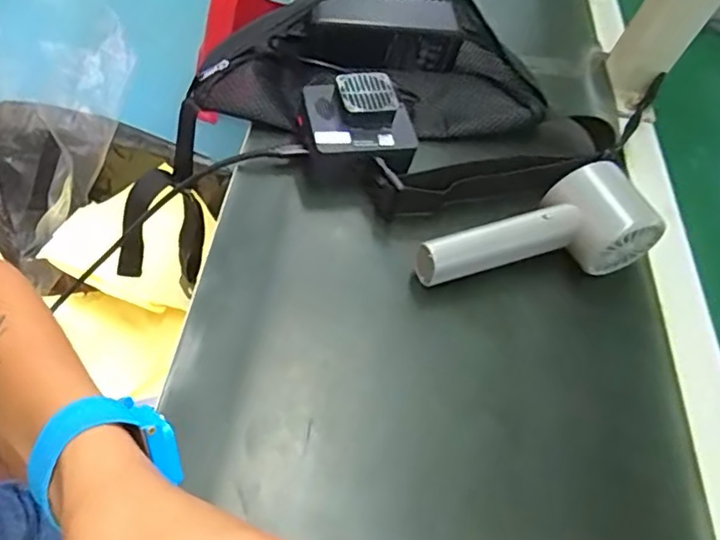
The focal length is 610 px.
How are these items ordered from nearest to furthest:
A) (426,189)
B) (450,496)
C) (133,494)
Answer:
1. (133,494)
2. (450,496)
3. (426,189)

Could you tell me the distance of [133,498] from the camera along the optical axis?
172 millimetres

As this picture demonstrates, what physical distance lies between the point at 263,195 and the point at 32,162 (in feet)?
1.598

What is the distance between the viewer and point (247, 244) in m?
0.421

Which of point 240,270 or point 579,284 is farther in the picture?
point 579,284

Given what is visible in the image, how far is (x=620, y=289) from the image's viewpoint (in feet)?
1.492

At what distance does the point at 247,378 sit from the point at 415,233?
172mm

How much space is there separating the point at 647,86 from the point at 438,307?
1.081 ft

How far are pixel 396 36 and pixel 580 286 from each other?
25.3 cm

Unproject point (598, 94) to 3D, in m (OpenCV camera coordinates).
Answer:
(0.210, -0.159, 0.602)

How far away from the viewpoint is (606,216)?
43.0 cm

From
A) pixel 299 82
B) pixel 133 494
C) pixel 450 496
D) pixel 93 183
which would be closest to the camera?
pixel 133 494

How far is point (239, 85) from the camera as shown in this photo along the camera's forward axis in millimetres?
488

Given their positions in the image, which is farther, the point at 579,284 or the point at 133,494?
the point at 579,284

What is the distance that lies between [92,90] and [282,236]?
18.59 inches

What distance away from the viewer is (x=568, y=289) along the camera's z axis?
448mm

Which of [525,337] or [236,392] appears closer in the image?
[236,392]

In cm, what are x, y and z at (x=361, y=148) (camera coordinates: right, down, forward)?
(-0.1, -8.9, 46.0)

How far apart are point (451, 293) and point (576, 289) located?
8.9cm

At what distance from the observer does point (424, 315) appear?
1.344ft

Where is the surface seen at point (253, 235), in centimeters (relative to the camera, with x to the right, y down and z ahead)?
(-7.7, -2.5, 43.0)

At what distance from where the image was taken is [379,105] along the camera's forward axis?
18.37 inches

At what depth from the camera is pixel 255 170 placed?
47.1 centimetres
